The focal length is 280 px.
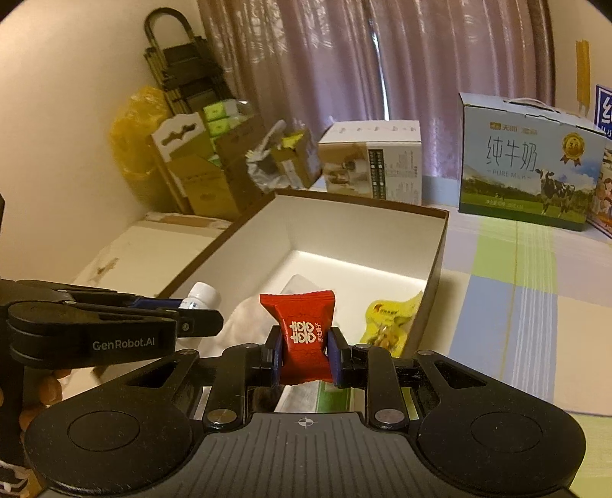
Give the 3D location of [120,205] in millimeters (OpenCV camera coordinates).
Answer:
(-1045, -330, 1338)

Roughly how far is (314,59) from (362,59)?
10.74 inches

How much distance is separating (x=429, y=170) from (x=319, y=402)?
1.453m

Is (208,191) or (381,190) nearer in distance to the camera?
(381,190)

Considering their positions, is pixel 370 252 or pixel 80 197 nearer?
pixel 370 252

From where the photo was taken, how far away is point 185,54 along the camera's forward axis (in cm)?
131.2

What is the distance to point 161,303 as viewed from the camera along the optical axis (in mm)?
181

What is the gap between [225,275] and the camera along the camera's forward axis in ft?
1.178

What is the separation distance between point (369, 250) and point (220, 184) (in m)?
0.862

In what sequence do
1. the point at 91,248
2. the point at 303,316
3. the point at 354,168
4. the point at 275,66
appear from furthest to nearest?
the point at 275,66
the point at 91,248
the point at 354,168
the point at 303,316

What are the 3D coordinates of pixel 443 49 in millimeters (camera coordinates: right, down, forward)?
(624, -974, 910)

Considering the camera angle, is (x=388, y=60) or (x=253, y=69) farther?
(x=253, y=69)

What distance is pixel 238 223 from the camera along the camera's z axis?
1.193 ft

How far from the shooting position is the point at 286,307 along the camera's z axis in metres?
0.147

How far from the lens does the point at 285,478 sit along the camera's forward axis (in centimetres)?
4.0

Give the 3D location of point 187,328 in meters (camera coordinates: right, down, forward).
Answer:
(-0.073, 0.039, 0.161)

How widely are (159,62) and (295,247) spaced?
1.592 m

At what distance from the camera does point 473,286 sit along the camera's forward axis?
346mm

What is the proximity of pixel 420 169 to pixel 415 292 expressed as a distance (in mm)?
220

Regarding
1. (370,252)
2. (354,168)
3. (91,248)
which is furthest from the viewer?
(91,248)

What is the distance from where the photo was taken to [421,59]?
992mm

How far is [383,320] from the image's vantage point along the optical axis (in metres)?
0.318

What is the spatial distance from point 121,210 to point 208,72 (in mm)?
1036
